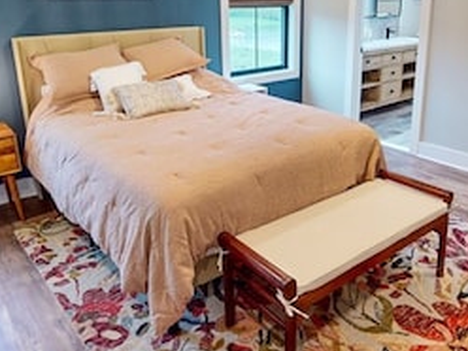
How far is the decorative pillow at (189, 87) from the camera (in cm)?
335.7
